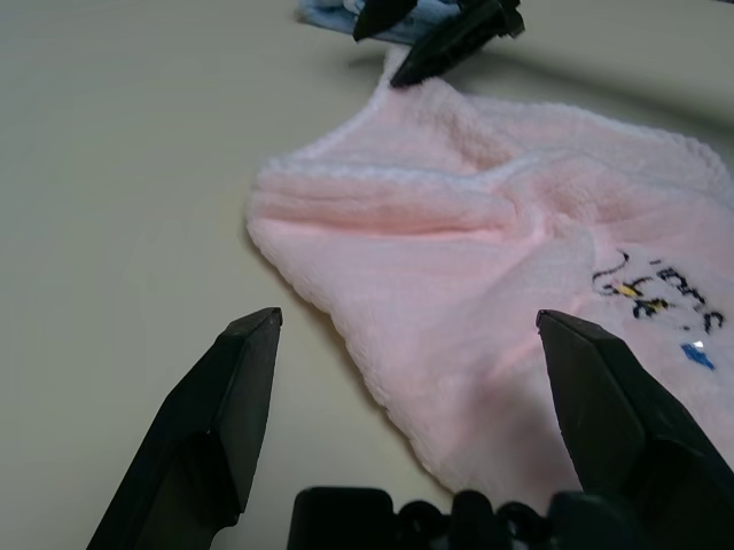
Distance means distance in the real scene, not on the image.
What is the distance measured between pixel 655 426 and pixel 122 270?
0.198 metres

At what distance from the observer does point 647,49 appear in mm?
434

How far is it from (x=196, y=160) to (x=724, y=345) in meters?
0.264

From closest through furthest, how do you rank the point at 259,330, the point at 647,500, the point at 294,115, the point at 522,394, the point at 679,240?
the point at 647,500
the point at 259,330
the point at 522,394
the point at 679,240
the point at 294,115

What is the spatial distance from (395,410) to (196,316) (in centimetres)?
8.7

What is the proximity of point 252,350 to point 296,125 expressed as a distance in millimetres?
225

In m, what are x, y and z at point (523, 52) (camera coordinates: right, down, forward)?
(0.141, -0.210, 0.406)

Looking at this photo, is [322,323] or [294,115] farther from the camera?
[294,115]

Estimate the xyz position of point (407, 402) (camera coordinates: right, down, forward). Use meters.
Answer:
(0.013, 0.039, 0.146)

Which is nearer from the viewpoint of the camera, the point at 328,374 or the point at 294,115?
the point at 328,374

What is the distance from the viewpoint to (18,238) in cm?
20.4

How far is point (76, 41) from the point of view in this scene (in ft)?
1.183

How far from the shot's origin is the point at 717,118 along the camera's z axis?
13.33 inches

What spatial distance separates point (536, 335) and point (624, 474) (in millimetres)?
92

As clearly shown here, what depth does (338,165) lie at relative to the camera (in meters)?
0.194

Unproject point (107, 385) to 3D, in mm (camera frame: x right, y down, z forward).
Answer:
(-91, 36, 156)

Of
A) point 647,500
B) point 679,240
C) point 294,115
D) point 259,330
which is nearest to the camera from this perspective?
point 647,500

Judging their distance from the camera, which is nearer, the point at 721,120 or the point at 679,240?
the point at 679,240

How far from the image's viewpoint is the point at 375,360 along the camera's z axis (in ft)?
0.509

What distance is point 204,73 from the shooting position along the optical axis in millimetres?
336

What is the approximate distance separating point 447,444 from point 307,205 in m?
0.113

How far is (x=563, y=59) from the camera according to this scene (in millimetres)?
401

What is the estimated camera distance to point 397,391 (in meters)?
0.148
